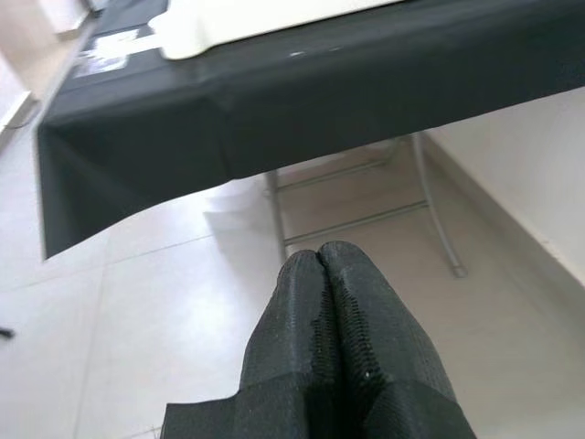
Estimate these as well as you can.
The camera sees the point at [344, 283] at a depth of 3.0 in.
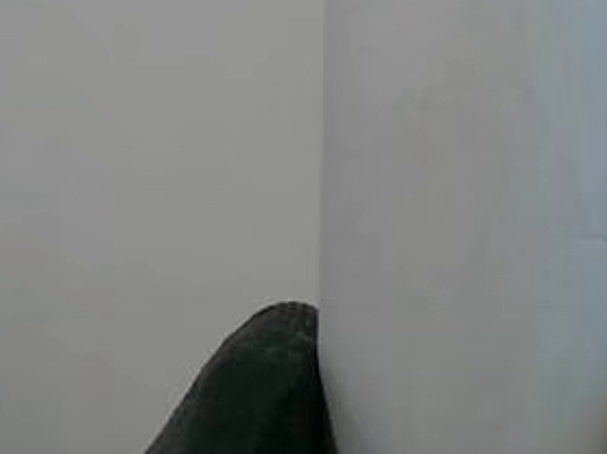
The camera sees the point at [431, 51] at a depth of 3.0 in.
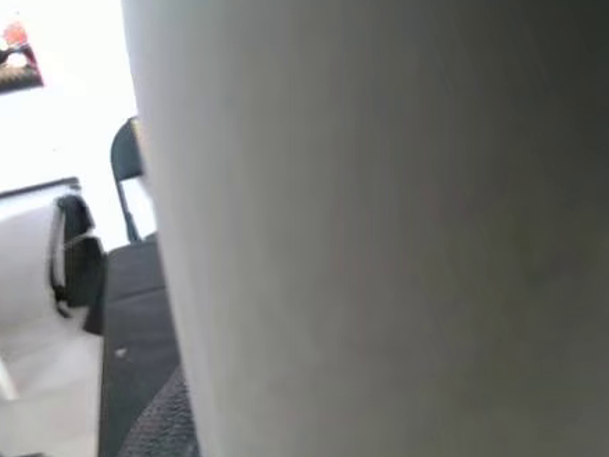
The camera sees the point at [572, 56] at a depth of 1.5 in.
